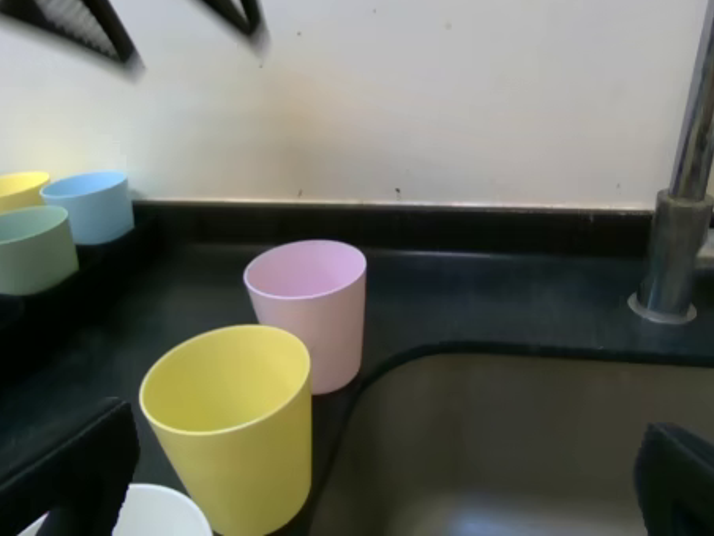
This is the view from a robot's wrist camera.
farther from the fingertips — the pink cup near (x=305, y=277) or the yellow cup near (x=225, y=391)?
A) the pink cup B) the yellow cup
A)
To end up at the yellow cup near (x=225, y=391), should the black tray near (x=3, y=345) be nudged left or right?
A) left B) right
B)
